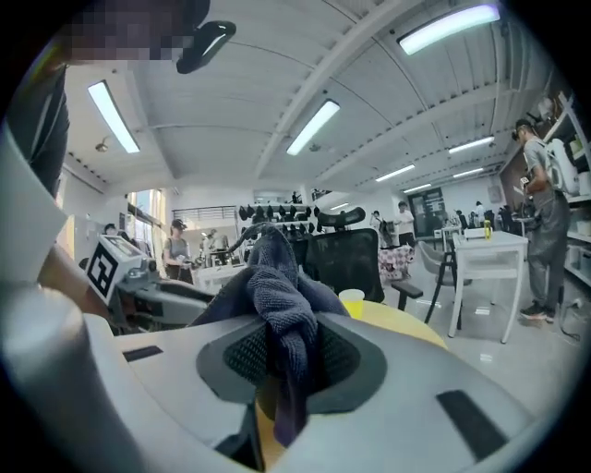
### how far away is the cloth at (283, 323) from the surface at (289, 227)
Tell me briefly.
Estimated: 3.07 meters.

### Depth to the cloth at (283, 323), please. Tell me briefly.
0.07 meters or so.

### What depth would a depth sensor at the camera report for the surface at (214, 157)? Tell me briefly.
2.37 meters from the camera.

